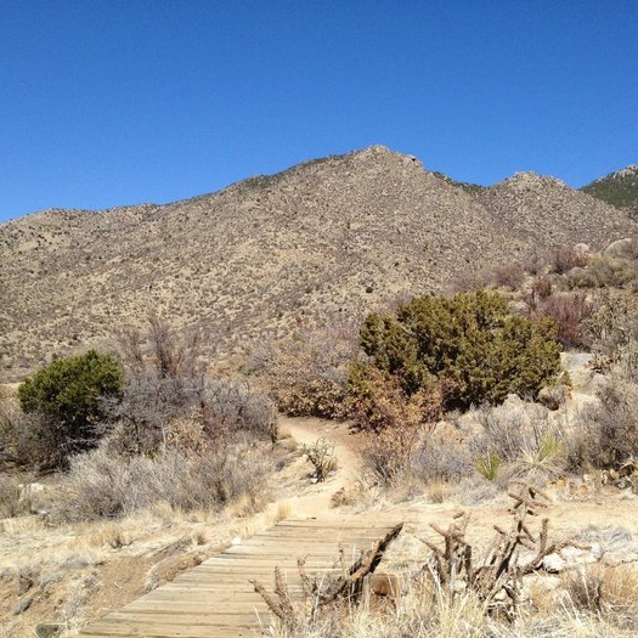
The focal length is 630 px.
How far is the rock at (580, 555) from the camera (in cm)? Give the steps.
Opposite edges: (559, 553), (601, 555)
Physical span ≈ 34.9 cm
Apparent span = sqrt((601 - 559)^2 + (555 - 553)^2) = 42 px
Distance = focal length * physical span / apparent span = 630 * 34.9 / 42 = 523.5 cm
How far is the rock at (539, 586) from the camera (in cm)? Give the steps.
Opposite edges: (523, 587), (561, 579)
Physical span ≈ 30.8 cm
Apparent span = sqrt((561 - 523)^2 + (587 - 579)^2) = 39 px
Distance = focal length * physical span / apparent span = 630 * 30.8 / 39 = 497.5 cm
